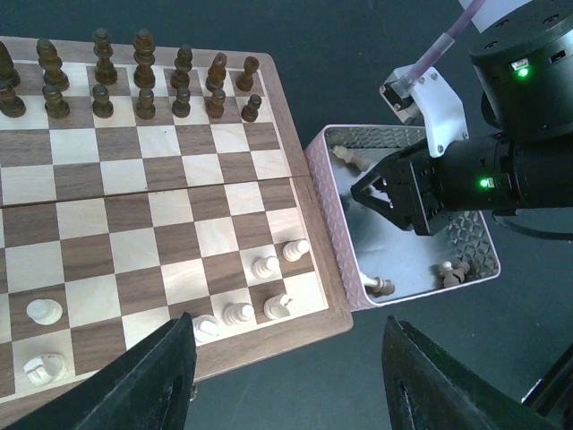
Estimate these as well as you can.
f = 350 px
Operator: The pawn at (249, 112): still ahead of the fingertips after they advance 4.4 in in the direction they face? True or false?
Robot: True
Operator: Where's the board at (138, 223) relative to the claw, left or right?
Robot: left
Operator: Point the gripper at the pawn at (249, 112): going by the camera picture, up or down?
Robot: up
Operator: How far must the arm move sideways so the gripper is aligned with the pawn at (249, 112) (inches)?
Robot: left by 1.6
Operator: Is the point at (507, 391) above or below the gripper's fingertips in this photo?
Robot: Below
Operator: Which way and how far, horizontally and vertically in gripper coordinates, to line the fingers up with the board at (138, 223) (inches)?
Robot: left by 4.5, down by 1.8
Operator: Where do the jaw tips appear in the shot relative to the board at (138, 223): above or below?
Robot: Below
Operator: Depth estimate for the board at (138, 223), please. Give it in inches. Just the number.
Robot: 10.3
